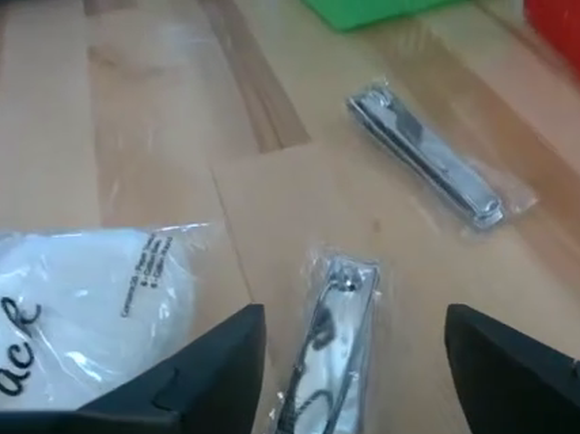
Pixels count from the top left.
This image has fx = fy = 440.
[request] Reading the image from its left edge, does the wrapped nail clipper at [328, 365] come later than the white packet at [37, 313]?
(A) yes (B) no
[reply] (A)
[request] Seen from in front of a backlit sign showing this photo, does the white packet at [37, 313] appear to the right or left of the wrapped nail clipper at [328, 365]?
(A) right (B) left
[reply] (B)
